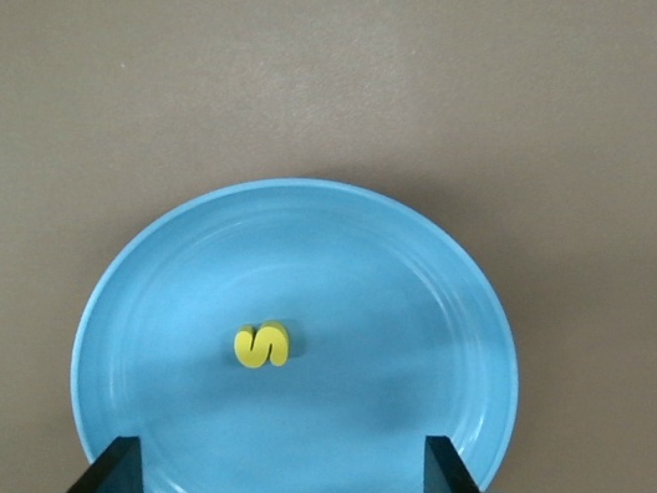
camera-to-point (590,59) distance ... 21.4 centimetres
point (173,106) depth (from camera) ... 21.0 centimetres
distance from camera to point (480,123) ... 21.7 centimetres
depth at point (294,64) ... 20.9 centimetres
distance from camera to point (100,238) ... 21.9 centimetres
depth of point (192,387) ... 22.7 centimetres
